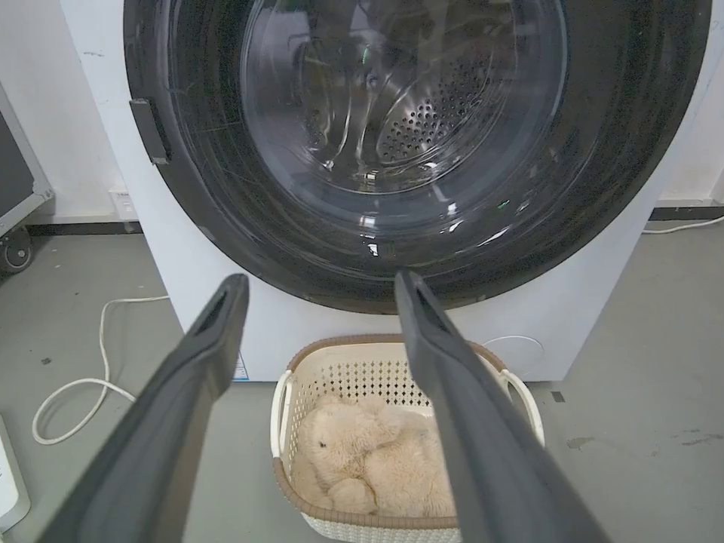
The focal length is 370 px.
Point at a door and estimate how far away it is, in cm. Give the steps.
Pixel: (607, 151)
Edge pixels: (150, 157), (661, 157)
Span in the image = 661 − 150 = 511 px
Actual span ≈ 48.0 cm
Distance from the camera = focal length × actual span ÷ span in the image = 370 × 48.0 ÷ 511 = 34.8 cm
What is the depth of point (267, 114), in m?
0.392
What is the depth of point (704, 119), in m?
0.837
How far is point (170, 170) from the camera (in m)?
0.374
